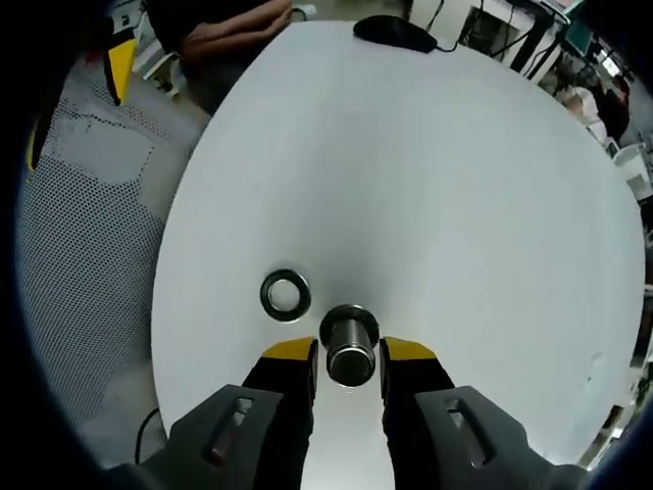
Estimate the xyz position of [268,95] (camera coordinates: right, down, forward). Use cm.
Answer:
(-7.1, -15.3, 17.6)

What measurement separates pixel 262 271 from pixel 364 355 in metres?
0.100

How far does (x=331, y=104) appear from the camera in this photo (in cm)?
16.8

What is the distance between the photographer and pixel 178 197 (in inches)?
6.41

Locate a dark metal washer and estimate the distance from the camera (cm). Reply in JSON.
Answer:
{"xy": [285, 292], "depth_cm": 14.2}

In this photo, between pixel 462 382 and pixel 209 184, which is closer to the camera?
pixel 462 382

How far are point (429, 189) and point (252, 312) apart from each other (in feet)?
0.519

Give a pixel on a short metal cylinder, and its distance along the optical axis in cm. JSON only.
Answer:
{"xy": [350, 345], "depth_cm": 7.3}

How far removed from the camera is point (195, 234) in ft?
0.507

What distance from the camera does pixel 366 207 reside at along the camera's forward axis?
149 millimetres

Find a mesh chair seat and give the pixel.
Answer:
(81,236)

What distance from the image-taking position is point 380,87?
6.69 inches

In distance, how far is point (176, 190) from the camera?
177 millimetres

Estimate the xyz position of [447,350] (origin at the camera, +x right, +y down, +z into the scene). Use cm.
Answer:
(7.9, 7.7, 12.8)

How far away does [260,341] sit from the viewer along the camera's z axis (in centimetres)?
13.7

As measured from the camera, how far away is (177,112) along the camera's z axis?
0.473ft

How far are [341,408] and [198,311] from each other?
0.135 metres

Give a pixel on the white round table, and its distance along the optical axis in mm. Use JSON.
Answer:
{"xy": [438, 185], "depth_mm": 149}

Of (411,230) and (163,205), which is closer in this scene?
(411,230)

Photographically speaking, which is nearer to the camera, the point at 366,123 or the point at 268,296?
the point at 268,296

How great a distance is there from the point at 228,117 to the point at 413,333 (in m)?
0.256
